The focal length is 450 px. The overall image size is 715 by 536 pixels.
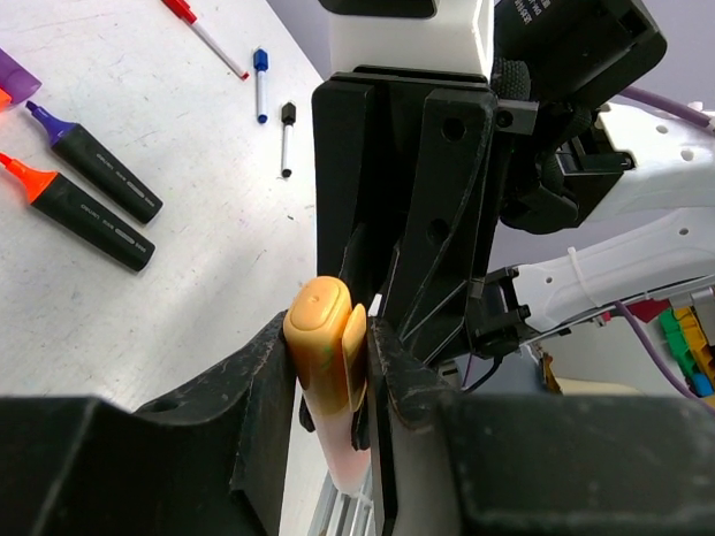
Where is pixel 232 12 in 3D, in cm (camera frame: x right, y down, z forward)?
(-14.5, -29.7, 52.0)

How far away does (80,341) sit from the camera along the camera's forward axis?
0.257 m

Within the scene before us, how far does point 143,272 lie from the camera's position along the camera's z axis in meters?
0.306

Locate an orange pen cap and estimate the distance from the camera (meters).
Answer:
(322, 344), 0.114 meters

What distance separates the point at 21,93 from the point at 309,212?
27.4 cm

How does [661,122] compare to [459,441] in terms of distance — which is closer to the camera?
[459,441]

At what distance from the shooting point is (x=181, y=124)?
0.387 metres

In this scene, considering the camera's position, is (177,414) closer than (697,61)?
Yes

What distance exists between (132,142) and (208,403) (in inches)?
12.77

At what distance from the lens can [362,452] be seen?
0.552 ft

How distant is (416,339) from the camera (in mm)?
181

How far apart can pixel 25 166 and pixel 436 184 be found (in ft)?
0.807

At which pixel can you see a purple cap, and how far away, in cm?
(13, 71), 26.9 cm

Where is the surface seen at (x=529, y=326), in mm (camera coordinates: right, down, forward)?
(179, 61, 473)

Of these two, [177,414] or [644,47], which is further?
[644,47]

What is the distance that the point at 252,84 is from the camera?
0.499 metres

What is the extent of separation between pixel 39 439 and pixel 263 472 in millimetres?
62

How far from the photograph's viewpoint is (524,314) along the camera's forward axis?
0.466 meters

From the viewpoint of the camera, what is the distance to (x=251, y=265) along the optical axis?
1.287ft
